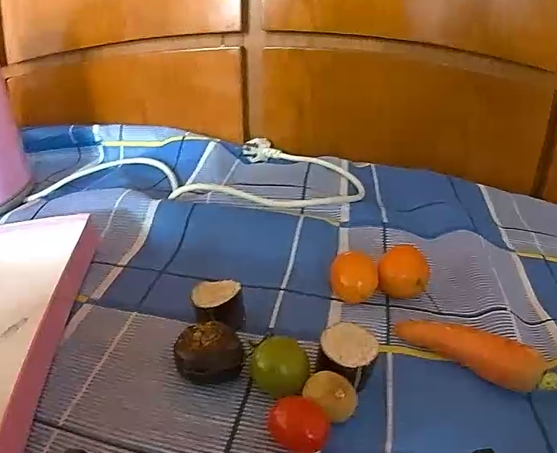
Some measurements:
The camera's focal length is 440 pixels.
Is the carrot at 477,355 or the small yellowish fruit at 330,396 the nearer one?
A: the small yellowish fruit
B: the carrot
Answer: A
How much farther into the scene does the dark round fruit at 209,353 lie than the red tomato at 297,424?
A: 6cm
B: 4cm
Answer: B
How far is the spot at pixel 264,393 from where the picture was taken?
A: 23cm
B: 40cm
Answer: A
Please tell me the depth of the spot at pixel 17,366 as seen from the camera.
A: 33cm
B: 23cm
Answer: B
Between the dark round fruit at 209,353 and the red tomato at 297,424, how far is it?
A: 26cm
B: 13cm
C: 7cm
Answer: C
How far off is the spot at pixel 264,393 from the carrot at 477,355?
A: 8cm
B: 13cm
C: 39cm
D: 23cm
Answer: B
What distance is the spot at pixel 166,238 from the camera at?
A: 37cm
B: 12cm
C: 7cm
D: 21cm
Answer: A
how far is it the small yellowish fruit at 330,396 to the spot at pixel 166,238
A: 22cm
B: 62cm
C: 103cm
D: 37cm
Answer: A
